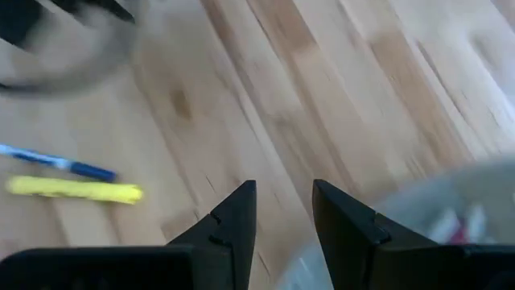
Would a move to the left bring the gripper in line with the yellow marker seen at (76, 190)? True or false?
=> True
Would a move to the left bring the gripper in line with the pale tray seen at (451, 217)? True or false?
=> False
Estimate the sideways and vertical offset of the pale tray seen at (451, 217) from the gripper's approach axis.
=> 15.8 centimetres right, 8.5 centimetres down.
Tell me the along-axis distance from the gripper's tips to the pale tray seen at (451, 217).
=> 9.8 centimetres.
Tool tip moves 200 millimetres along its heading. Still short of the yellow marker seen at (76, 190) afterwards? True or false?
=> False
